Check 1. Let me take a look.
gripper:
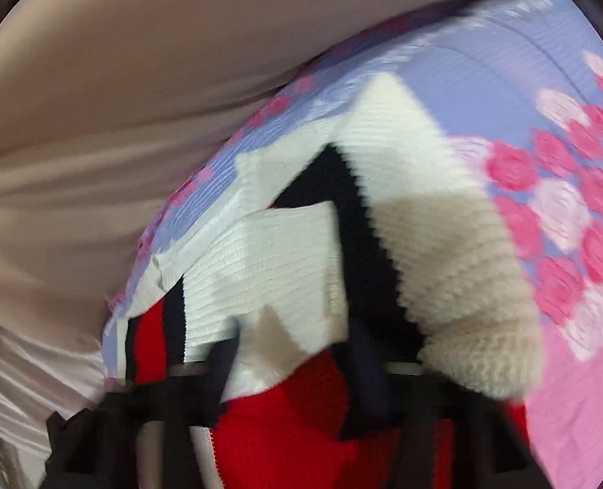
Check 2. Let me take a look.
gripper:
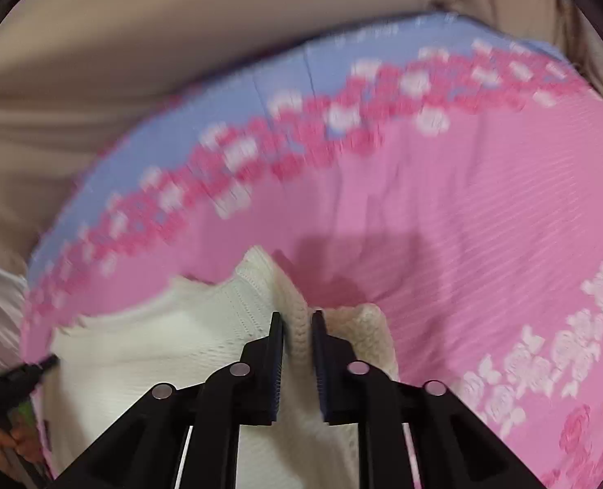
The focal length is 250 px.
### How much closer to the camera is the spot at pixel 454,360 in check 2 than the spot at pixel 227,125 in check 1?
7.5 inches

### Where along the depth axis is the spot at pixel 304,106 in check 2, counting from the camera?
approximately 8.9 inches

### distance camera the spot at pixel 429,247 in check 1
approximately 4.1 inches

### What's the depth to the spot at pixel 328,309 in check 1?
approximately 5.1 inches

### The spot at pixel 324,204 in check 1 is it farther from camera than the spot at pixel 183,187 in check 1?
no

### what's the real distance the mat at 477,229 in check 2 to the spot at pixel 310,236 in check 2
approximately 4.4 inches

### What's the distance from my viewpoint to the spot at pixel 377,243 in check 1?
approximately 4.9 inches

